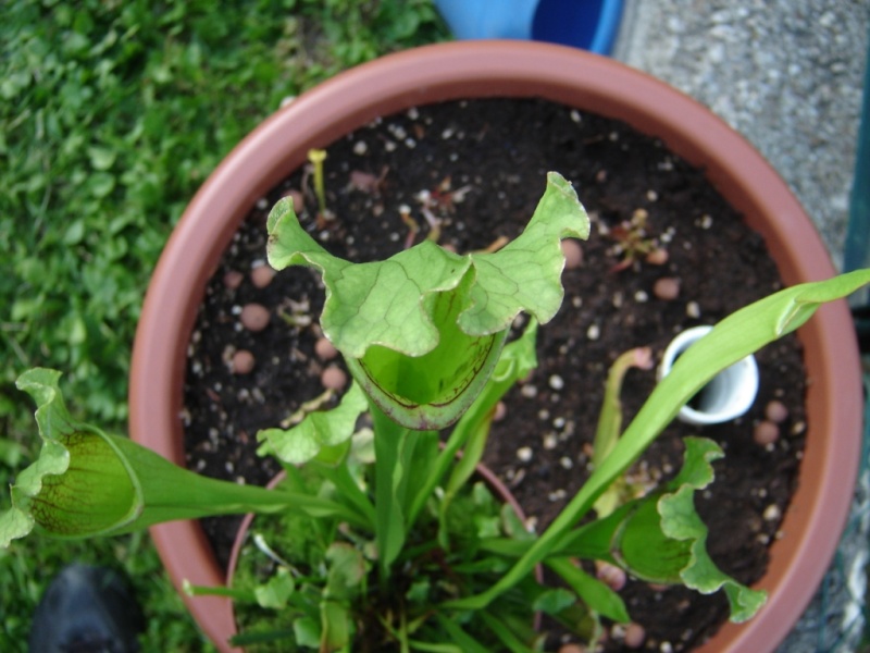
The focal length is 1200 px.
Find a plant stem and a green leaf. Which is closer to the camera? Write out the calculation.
Plant stem: pixel (388, 489), depth: about 47.7 cm
Green leaf: pixel (433, 306), depth: about 36.0 cm
Comparison: 36.0 < 47.7
Closer: green leaf
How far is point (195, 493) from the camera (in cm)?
45.0
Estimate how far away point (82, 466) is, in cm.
42.1
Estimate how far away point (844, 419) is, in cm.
70.2
